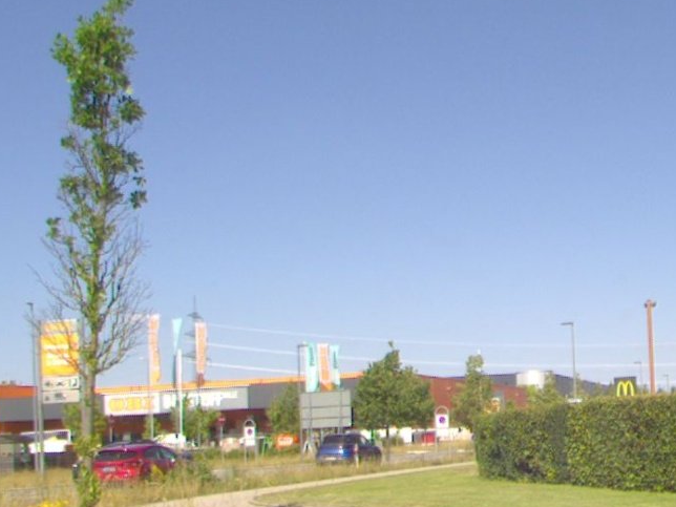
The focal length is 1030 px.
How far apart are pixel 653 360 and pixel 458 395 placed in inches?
703

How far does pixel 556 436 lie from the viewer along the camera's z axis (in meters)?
19.6

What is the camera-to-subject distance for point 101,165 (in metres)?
13.0

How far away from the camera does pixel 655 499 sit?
48.9 feet

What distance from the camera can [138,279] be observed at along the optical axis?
13151 mm

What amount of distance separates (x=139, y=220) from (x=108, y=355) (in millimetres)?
1619

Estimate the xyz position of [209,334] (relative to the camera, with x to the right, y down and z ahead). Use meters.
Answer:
(-8.77, 5.62, 75.93)

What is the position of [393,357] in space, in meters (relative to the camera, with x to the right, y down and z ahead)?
(2.37, 4.22, 43.95)

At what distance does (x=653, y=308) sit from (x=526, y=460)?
1961 centimetres

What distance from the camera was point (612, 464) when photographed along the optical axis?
17.5m

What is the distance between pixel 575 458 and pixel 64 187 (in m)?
10.4

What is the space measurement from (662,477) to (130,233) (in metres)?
9.08

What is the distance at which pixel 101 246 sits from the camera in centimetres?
1278

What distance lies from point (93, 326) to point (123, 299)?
47 centimetres

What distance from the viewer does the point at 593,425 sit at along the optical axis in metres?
18.1

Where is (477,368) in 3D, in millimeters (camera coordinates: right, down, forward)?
(7462, 5874, 54810)

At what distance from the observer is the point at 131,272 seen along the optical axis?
1318 cm

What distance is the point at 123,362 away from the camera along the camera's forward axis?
12.7m

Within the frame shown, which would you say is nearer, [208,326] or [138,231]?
[138,231]
